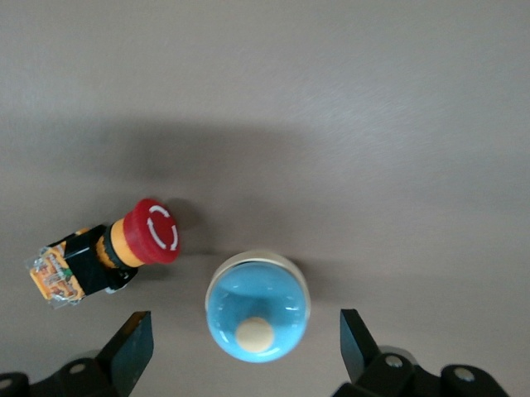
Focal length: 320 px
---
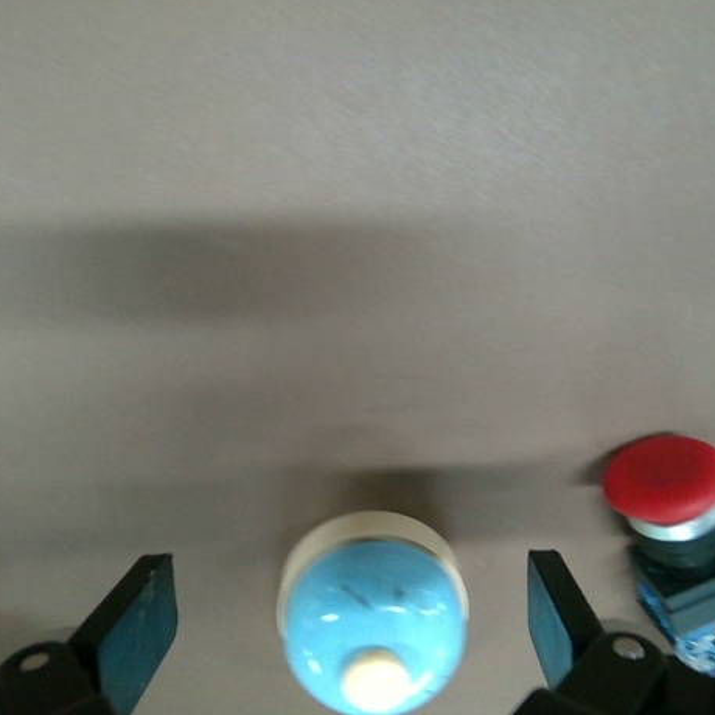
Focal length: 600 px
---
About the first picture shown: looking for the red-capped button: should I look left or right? left
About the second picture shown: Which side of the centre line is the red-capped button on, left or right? right
